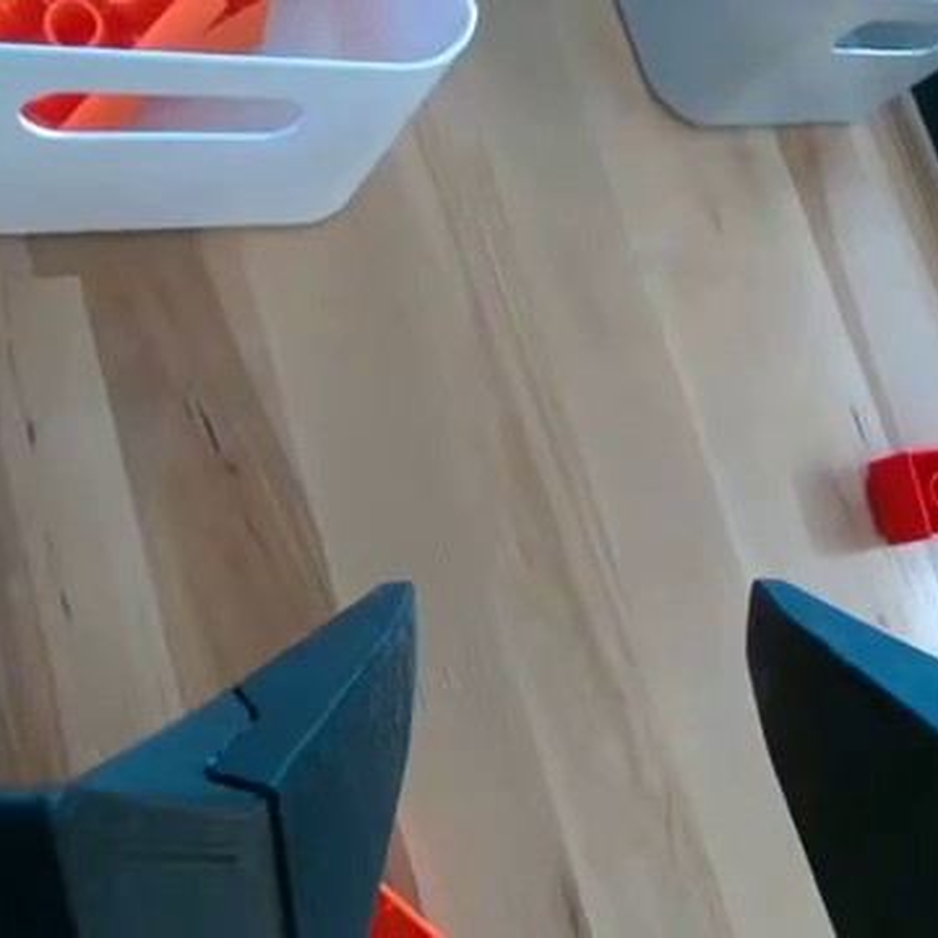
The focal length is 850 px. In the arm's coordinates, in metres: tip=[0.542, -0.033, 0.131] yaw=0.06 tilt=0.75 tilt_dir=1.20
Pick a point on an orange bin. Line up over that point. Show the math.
Orange bin: pixel (121, 115)
Where the gripper would land: (373, 675)
Gap right in the picture: about -0.074 m
Gap up in the picture: about 0.114 m
Picture right, in the arm's axes = (cos(yaw), sin(yaw)) = (cos(0.06), sin(0.06)) = (0.998, 0.060)
Picture up, in the arm's axes = (-sin(yaw), cos(yaw)) = (-0.060, 0.998)
Move = gap right * picture right + gap up * picture up = -0.074 * (0.998, 0.060) + 0.114 * (-0.060, 0.998) = (-0.081, 0.109) m
Target = tip + move = (0.542, -0.033) + (-0.081, 0.109) = (0.461, 0.076) m
Distance to move = sqrt((-0.081)^2 + 0.109^2) = 0.136 m
Lined up before moving (within 0.02 m)? 0.136 >= 0.02, so no
